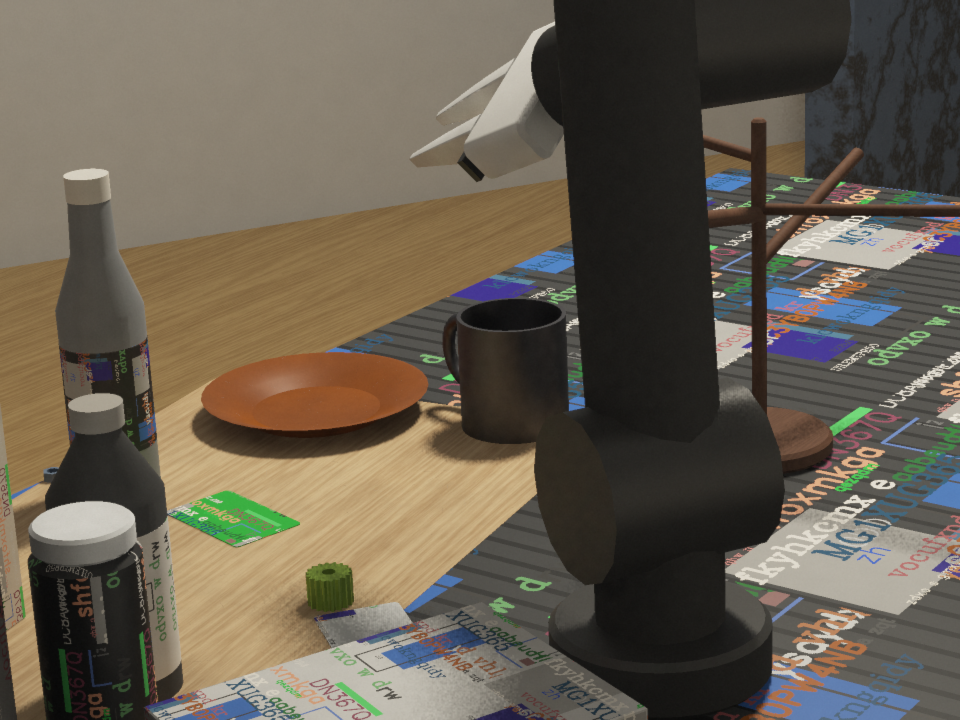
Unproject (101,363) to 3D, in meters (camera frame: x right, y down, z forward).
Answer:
(-0.254, 0.002, 1.523)

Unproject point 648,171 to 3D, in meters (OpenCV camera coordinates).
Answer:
(0.088, -0.098, 1.183)

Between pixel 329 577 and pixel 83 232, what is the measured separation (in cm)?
30.1

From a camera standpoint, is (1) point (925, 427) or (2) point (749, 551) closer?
(2) point (749, 551)

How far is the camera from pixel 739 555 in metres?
1.45

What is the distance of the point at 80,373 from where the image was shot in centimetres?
152.8

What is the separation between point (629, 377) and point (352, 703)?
22.8 centimetres

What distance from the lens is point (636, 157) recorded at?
1.18m

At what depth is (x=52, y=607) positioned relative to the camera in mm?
1183

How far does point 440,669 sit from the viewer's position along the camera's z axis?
1.18 m

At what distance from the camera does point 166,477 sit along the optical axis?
1.61 meters

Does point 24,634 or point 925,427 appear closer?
point 24,634

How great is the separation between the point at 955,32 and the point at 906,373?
2812 millimetres

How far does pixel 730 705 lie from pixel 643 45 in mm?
365

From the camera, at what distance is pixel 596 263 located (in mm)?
1205

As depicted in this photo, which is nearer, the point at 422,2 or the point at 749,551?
the point at 749,551

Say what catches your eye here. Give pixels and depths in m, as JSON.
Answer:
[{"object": "card", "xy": [232, 518], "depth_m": 1.536}, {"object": "plate", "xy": [314, 393], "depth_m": 1.754}]

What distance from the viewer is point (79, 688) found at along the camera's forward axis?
1195 mm
